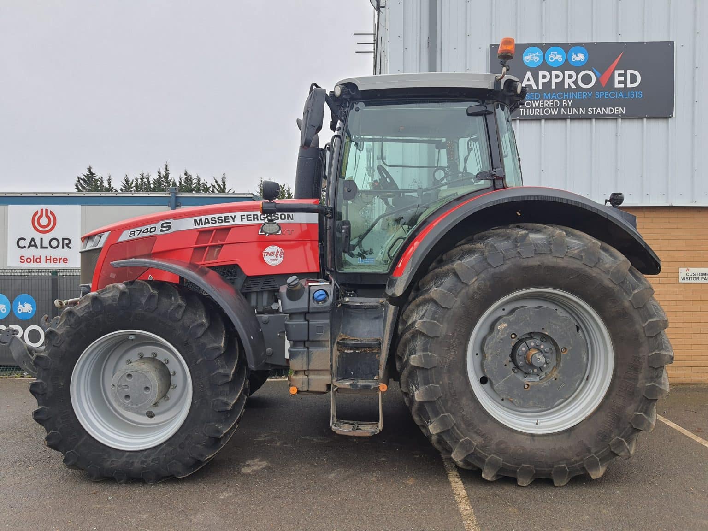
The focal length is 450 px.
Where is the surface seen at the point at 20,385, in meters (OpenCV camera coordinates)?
(-4.11, 1.47, 5.58)

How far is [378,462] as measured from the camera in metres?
3.18

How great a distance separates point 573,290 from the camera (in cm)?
278

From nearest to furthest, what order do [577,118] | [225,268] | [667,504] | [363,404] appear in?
[667,504]
[225,268]
[363,404]
[577,118]

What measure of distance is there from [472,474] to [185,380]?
6.55 feet

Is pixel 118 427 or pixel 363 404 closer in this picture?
pixel 118 427

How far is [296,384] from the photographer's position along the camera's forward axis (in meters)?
3.00

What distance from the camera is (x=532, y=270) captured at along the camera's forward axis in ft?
9.04

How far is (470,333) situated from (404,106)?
1.62 metres

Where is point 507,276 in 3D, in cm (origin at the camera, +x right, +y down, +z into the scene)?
(93, 7, 275)

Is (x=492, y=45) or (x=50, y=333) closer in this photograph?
(x=50, y=333)

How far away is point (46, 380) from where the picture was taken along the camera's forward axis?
2.91m

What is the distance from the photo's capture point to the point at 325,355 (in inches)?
118

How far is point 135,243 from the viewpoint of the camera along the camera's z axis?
11.3ft

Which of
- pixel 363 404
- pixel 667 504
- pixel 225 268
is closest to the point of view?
pixel 667 504

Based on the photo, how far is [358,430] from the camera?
2793 mm

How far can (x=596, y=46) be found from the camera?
18.5 feet

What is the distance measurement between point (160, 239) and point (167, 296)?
648 millimetres

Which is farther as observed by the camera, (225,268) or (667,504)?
(225,268)

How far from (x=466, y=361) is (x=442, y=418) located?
1.20ft

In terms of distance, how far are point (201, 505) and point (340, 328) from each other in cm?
132

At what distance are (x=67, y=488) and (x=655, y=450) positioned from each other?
4099mm

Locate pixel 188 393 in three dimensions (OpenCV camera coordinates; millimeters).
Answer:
(-1062, 825, 2908)
